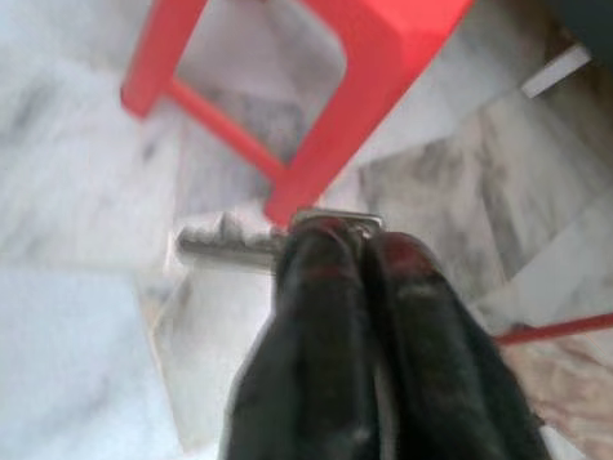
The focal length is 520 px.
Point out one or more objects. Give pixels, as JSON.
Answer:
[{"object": "silver key", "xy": [230, 242]}]

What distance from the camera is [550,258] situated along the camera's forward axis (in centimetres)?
107.2

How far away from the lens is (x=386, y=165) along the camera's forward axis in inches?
38.83

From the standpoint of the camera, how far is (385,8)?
0.469 metres

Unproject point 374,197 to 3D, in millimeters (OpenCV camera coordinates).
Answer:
(124, -60, 957)

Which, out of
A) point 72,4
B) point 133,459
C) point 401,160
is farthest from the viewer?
point 401,160

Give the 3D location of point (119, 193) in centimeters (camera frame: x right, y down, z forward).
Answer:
(-27.5, -5.4, 78.9)

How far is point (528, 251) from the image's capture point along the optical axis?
1054mm

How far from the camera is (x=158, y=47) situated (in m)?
0.664

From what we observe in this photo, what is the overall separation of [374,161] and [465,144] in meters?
0.229

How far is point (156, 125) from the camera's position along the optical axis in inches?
32.97

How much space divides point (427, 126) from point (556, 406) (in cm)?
60.9

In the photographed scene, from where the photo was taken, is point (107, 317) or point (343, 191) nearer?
point (107, 317)

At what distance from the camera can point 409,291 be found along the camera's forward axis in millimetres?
69

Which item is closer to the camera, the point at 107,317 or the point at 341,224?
the point at 341,224

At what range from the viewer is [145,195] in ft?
2.631

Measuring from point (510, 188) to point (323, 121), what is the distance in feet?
2.044

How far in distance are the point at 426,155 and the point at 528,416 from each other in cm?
100.6
